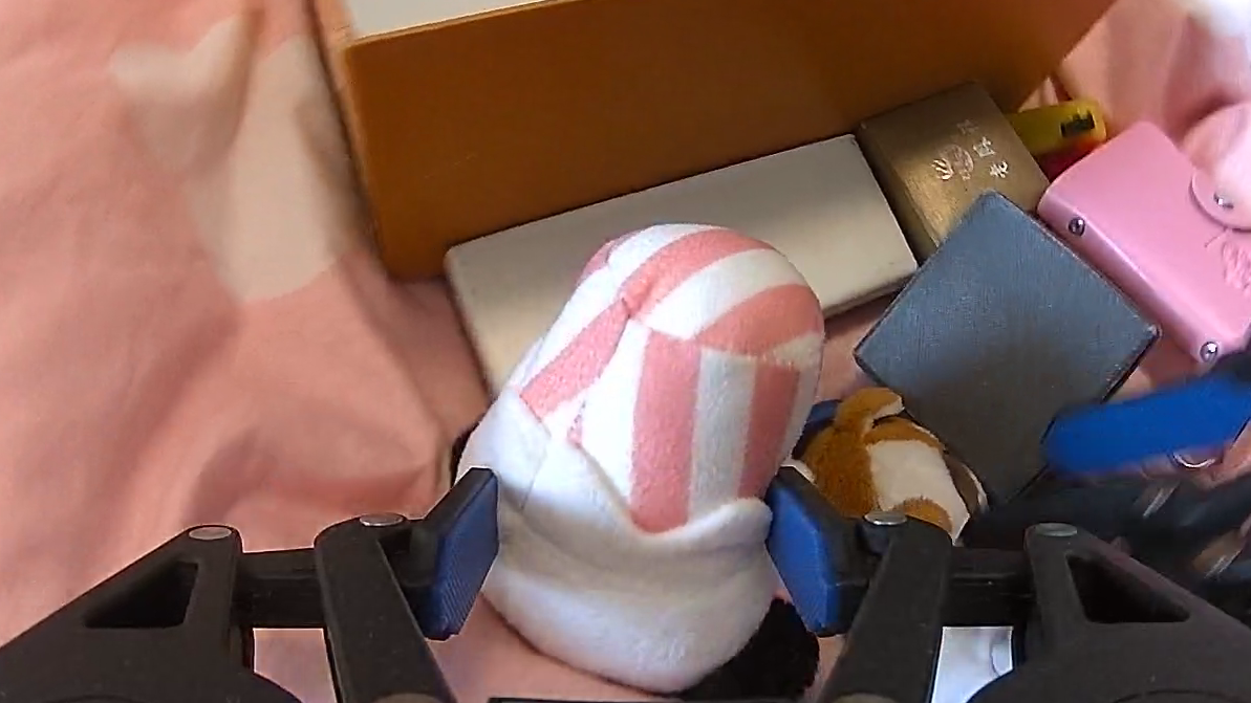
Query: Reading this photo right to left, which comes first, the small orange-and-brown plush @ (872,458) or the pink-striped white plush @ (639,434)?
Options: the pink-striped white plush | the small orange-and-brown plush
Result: the small orange-and-brown plush
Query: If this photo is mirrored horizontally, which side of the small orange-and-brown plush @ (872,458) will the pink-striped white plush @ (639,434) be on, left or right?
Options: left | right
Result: right
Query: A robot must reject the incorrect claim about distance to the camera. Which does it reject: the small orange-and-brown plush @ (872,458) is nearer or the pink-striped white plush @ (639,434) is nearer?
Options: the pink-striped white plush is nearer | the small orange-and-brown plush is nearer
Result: the small orange-and-brown plush is nearer
